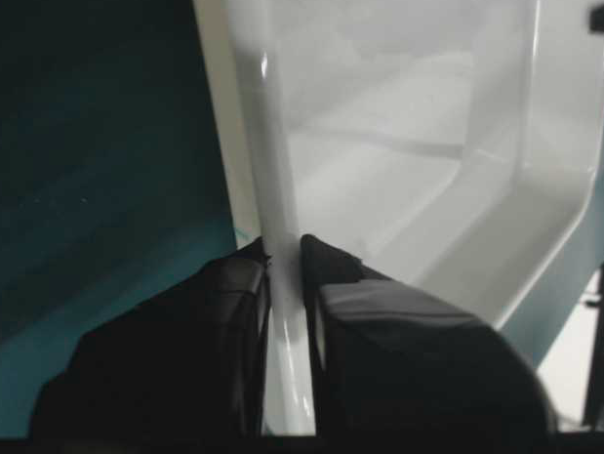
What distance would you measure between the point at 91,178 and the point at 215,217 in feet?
0.152

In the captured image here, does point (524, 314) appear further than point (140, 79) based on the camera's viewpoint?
Yes

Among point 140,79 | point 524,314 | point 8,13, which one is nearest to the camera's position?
point 8,13

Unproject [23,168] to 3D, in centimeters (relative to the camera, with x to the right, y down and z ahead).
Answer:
(-6.4, -1.4, 14.1)

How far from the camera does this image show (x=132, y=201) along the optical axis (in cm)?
16.7

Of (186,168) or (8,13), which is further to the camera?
(186,168)

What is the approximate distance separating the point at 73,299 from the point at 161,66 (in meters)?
0.065

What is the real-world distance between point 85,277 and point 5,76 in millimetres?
55

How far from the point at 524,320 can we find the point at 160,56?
0.384 meters

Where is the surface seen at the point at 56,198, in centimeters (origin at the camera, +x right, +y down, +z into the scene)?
(-6.0, -0.7, 15.0)

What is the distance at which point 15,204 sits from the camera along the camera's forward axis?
142 millimetres

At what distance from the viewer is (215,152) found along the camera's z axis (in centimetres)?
18.6

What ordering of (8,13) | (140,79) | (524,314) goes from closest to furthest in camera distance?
(8,13) → (140,79) → (524,314)

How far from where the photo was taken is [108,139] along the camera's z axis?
15.7 cm

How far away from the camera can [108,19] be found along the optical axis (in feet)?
0.489

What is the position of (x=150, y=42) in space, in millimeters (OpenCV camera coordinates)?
(-39, -48, 160)

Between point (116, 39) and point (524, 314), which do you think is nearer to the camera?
point (116, 39)

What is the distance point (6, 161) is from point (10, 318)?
3.8 centimetres

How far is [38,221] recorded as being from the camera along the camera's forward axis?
14.8cm

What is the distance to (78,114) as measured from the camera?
149 mm

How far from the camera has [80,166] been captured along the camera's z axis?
15.3cm

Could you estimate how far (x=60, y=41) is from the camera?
141 mm

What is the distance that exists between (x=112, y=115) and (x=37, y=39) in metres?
0.026
